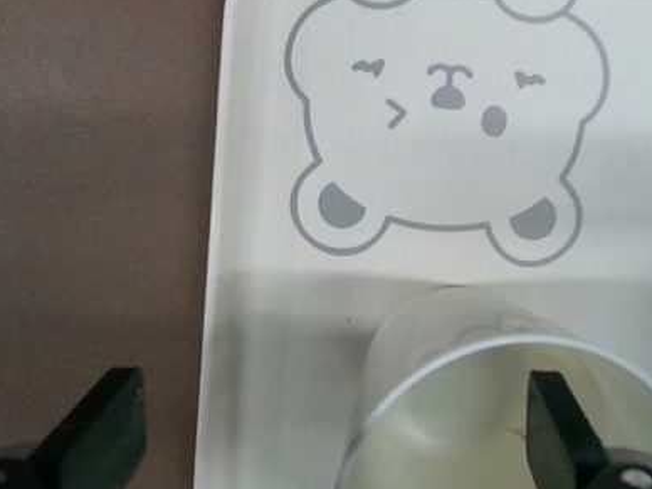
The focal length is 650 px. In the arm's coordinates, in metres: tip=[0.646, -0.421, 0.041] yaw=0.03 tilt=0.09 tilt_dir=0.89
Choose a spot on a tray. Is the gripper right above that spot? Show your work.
Tray: pixel (646, 140)
Going straight down, the gripper lands at: (336, 353)
Gap right in the picture ≈ 0.102 m
Gap up in the picture ≈ 0.066 m
Picture right, in the arm's axes = (cos(yaw), sin(yaw)) = (cos(0.03), sin(0.03)) = (1.000, 0.030)
Picture up, in the arm's axes = (-sin(yaw), cos(yaw)) = (-0.030, 1.000)
Move = gap right · picture right + gap up · picture up = 0.102 · (1.000, 0.030) + 0.066 · (-0.030, 1.000) = (0.100, 0.069) m
Target = tip + move = (0.646, -0.421) + (0.100, 0.069) = (0.746, -0.352) m
Distance to move = √(0.100² + 0.069²) = 0.121 m
Lined up (within 0.02 m)? 0.121 ≥ 0.02, so no
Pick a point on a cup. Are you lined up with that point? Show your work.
Cup: pixel (432, 479)
Going straight down, the gripper lands at: (336, 353)
Gap right in the picture ≈ 0.030 m
Gap up in the picture ≈ -0.041 m
Picture right, in the arm's axes = (cos(yaw), sin(yaw)) = (cos(0.03), sin(0.03)) = (1.000, 0.030)
Picture up, in the arm's axes = (-sin(yaw), cos(yaw)) = (-0.030, 1.000)
Move = gap right · picture right + gap up · picture up = 0.030 · (1.000, 0.030) + (-0.041) · (-0.030, 1.000) = (0.031, -0.040) m
Target = tip + move = (0.646, -0.421) + (0.031, -0.040) = (0.677, -0.461) m
Distance to move = √(0.031² + (-0.040)²) = 0.051 m
Lined up (within 0.02 m)? 0.051 ≥ 0.02, so no
